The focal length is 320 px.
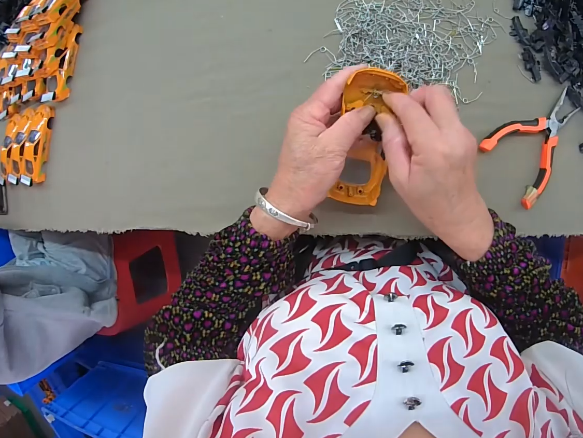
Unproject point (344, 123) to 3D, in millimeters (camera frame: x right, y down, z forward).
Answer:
(42, -77, 251)

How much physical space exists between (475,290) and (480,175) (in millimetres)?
128

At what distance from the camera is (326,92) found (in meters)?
0.250

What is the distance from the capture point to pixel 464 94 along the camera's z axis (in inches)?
11.48

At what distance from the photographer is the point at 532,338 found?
23.4 centimetres

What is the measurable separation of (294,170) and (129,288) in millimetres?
745

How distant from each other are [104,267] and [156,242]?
250mm

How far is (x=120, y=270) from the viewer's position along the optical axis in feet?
2.531

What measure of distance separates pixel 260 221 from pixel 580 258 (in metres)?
0.622

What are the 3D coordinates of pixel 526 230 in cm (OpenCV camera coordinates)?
(27.4, 1.4, 30.3)

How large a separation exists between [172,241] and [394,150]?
876mm

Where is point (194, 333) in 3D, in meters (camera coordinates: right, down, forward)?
(-0.095, 0.108, 0.284)

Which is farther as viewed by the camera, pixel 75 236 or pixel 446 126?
pixel 75 236

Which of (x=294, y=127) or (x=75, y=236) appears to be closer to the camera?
(x=294, y=127)

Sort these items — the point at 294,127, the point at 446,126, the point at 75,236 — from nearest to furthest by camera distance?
the point at 446,126 < the point at 294,127 < the point at 75,236

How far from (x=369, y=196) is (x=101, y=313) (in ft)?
1.895

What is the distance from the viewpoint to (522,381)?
17.1cm

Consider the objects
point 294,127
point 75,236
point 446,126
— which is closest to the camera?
point 446,126

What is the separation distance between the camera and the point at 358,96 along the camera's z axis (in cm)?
26.5

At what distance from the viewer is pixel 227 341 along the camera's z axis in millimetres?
305

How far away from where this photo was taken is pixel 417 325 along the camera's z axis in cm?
23.3

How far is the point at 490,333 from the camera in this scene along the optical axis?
0.221m
